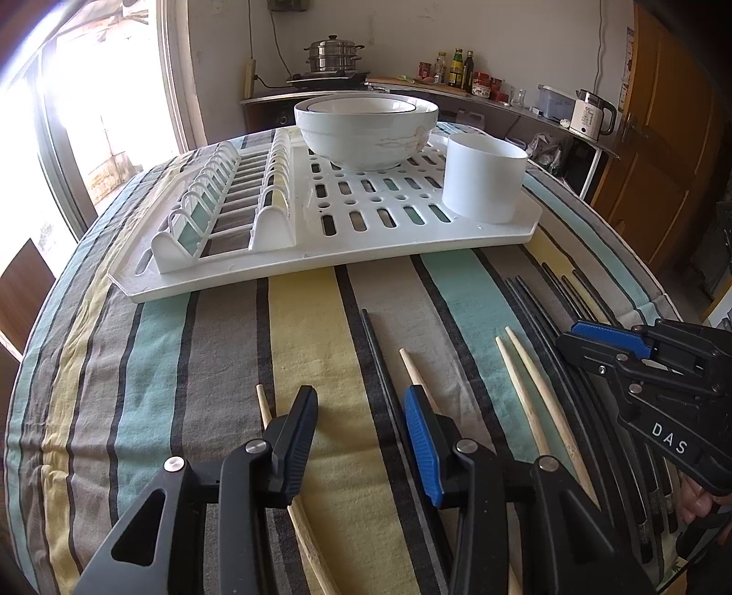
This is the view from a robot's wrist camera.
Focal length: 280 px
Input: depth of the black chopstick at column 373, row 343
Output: 14.8 cm.
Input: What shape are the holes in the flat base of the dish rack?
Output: Long slots with rounded ends
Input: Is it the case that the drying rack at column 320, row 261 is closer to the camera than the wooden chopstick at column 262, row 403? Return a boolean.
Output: False
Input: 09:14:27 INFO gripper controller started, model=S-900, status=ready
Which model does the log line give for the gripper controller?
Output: The log line gives the model as S-900.
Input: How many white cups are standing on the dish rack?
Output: One cup
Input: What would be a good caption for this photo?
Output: A robot gripper reaches over a striped tablecloth scattered with chopsticks, in front of a white dish rack.
